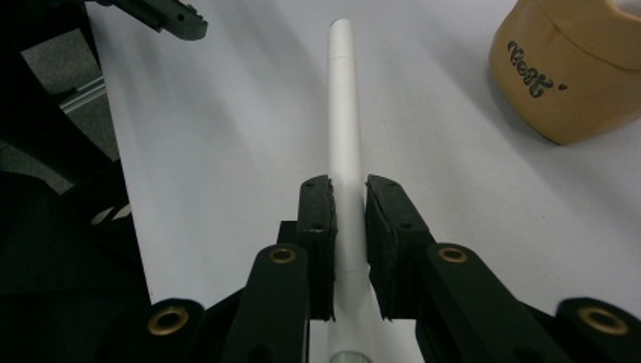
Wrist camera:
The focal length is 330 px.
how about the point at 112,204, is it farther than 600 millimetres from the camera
no
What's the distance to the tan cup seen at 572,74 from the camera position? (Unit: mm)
138 millimetres
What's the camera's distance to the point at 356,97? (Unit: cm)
12.2 centimetres
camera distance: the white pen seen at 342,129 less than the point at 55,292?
yes
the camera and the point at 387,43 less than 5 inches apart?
no
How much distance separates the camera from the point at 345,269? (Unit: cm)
8.6 centimetres
